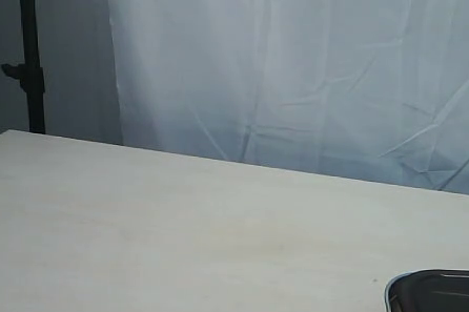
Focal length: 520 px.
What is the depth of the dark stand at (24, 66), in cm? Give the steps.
True size ≈ 5.5 cm
Opposite edges: (2, 70), (39, 65)
Apparent size = √((39 - 2)² + (70 - 65)²) = 37 px
Depth = focal length × true size / apparent size = 520 × 5.5 / 37 = 77.3 cm
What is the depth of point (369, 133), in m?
0.723
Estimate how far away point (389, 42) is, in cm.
65.7
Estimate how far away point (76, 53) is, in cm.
73.0
